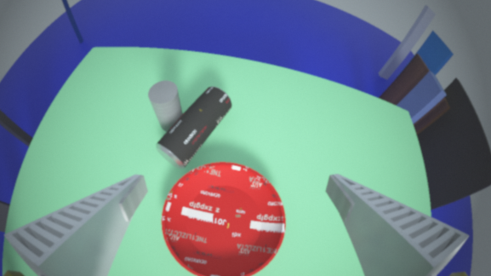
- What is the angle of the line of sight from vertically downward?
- Approximately 29 deg.
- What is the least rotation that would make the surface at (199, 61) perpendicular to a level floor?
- Approximately 90 deg.
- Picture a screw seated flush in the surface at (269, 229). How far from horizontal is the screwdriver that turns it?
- Approximately 61 deg.
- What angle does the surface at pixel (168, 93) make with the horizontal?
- Approximately 0 deg.
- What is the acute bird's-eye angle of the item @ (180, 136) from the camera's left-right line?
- Approximately 60 deg.
